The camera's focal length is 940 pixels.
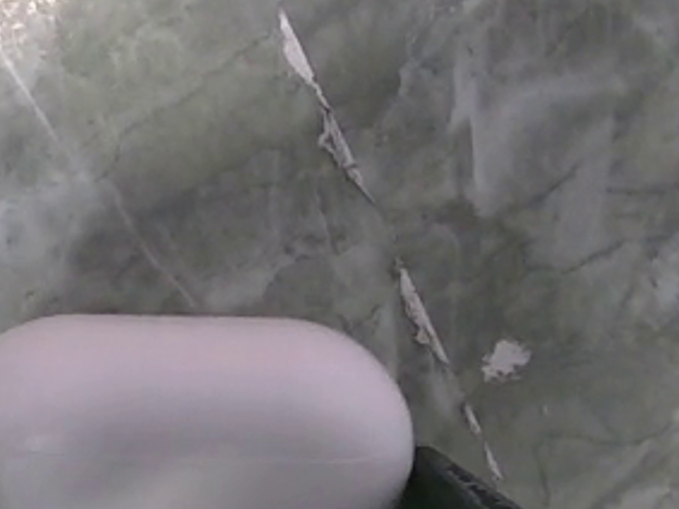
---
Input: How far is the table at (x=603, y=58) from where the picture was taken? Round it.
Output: 0.14 m
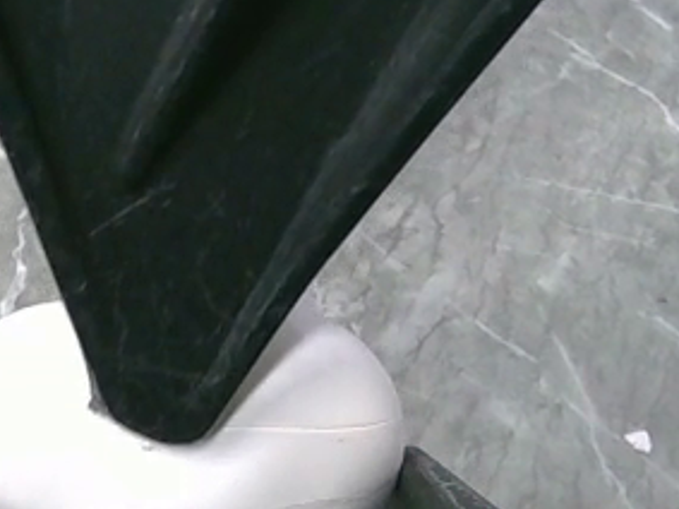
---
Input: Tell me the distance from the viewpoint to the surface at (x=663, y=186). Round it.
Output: 0.44 m
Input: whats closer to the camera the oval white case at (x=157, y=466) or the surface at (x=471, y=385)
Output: The oval white case at (x=157, y=466)
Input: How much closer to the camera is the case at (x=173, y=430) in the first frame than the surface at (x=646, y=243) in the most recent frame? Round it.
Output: 0.30 m
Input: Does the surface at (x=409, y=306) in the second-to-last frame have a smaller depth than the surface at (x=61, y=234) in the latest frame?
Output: No
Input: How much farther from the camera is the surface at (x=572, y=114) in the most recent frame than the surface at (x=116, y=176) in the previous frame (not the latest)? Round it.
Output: 0.34 m
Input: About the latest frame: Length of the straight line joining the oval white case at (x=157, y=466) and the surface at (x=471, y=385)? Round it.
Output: 0.27 m
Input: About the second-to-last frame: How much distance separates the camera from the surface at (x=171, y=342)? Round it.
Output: 0.12 m
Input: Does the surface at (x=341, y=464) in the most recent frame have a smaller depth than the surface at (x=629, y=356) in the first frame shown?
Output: Yes
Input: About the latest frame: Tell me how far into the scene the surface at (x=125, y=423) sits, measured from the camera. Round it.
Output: 0.12 m
